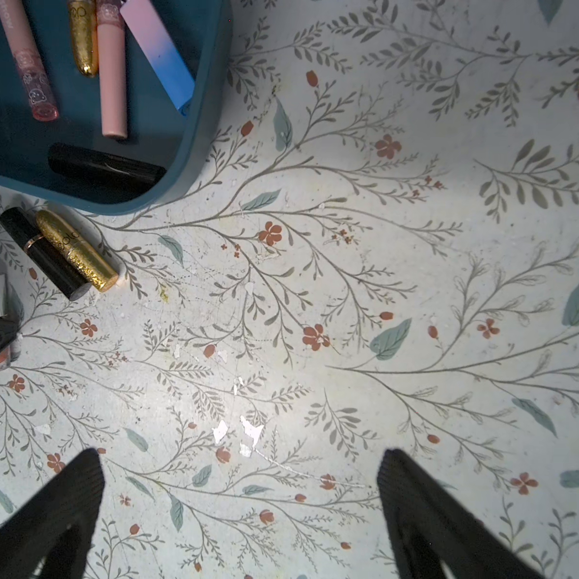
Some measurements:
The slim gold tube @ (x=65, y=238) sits 8.3 in from the gripper's fingertips.
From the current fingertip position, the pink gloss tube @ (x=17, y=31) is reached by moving 6.2 in to the left, 5.2 in up and 8.0 in forward.
